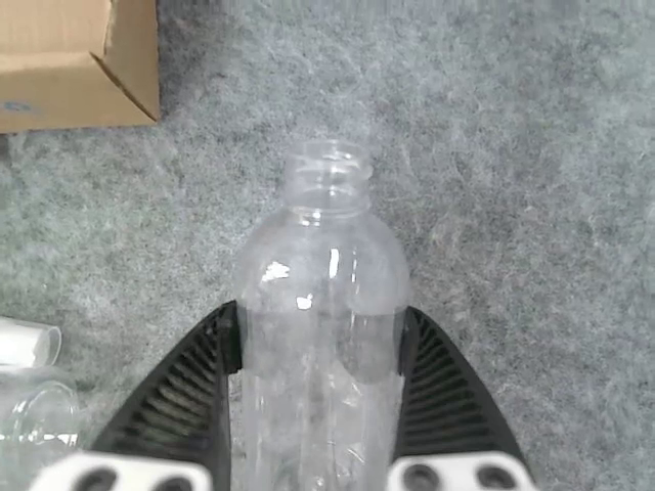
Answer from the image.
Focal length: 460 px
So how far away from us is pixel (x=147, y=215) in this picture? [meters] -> 0.187m
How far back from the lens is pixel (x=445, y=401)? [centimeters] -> 9.5cm
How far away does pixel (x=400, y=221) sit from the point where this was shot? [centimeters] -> 19.1cm
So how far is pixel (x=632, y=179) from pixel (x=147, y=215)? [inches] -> 8.0in
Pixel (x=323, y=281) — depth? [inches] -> 5.6in
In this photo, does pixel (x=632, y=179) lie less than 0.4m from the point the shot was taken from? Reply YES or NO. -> YES
